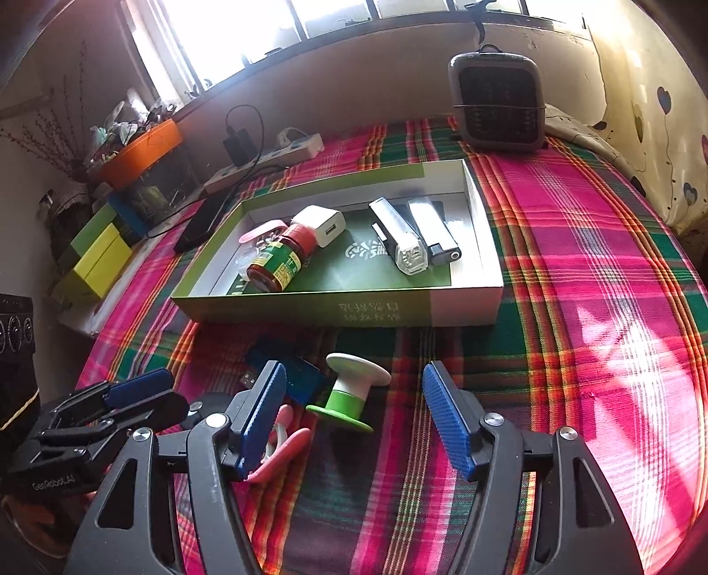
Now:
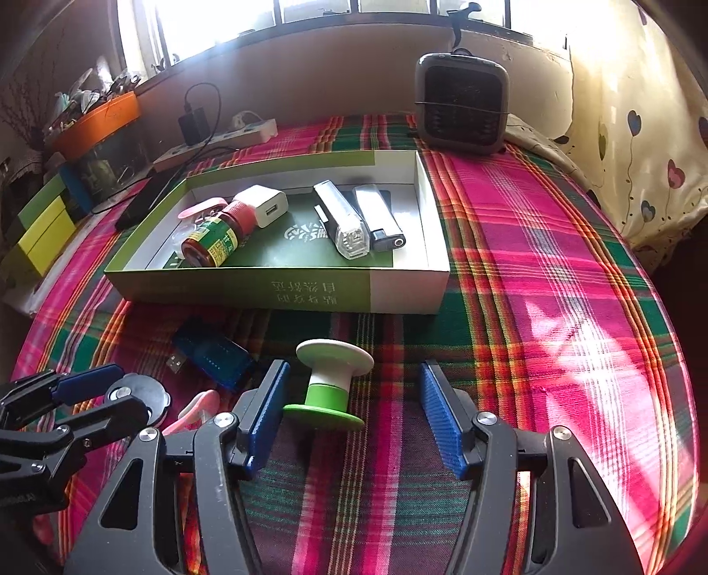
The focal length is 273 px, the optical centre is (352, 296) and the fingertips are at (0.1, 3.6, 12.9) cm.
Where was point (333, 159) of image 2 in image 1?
[384, 174]
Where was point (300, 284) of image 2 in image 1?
[365, 305]
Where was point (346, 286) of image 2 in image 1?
[408, 304]
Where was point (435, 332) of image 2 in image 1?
[492, 342]
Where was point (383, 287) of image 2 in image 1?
[443, 303]
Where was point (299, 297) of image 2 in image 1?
[365, 316]
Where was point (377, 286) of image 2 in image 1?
[436, 302]
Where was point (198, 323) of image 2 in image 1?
[268, 343]
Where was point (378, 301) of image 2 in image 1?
[438, 315]
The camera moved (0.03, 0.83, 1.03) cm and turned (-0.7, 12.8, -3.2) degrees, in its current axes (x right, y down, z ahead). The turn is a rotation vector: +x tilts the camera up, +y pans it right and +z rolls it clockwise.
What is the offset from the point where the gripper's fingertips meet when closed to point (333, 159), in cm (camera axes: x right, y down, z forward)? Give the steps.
Same point in image 1: (384, 174)
Lens distortion: too large to triangulate
Estimated depth: about 21.9 cm
Right of the camera: about -1.6 cm
Down from the camera: about -12.1 cm
Offset = (right, down, depth) - fingertips = (-1.6, -12.1, 21.9) - (0.1, 3.6, 12.9) = (-1.7, -15.7, 9.0) cm
Between the fingers? no
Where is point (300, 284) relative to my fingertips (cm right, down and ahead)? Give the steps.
Same point in image 1: (365, 305)
Lens distortion: small
Without the rotation = (365, 305) rotated by (0.7, -12.8, 3.2) degrees = (303, 301)
Parallax in y = 301 - 284 = 17 px
Pixels from centre = 301 - 296 = 5 px
Depth = (focal length * move down - pixels from centre * move ahead) / parallax = (273 * 0.83 - 5 * 1.03) / 17 = (226.59 - 5.15) / 17 = 221.44 / 17 = 13.0 cm
Right of the camera = (x - centre x) * depth / focal length = (300 - 352) * 13.0 / 273 = -2.5 cm
Down from the camera = (y - centre y) * depth / focal length = (284 - 296) * 13.0 / 273 = -0.6 cm
Offset = (right, down, depth) - fingertips = (-2.5, -0.6, 13.0) - (0.1, 3.6, 12.9) = (-2.6, -4.2, 0.1) cm
Between the fingers? no
